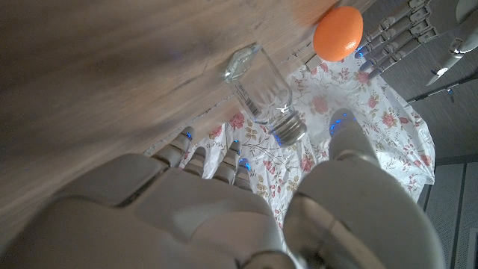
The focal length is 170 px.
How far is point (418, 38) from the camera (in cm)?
31.1
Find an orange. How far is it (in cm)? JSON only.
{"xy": [337, 34], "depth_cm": 26.3}
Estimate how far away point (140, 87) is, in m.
0.10
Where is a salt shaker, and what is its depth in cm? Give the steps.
Position in the image: (255, 79)
Opposite edges: (246, 110), (286, 83)
Size in the image = √((286 - 246)² + (110 - 83)²) = 48 px
Real size ≈ 4.5 cm
Depth = focal length · real size / size in the image = 170 · 4.5 / 48 = 15.9 cm
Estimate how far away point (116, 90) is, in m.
0.09
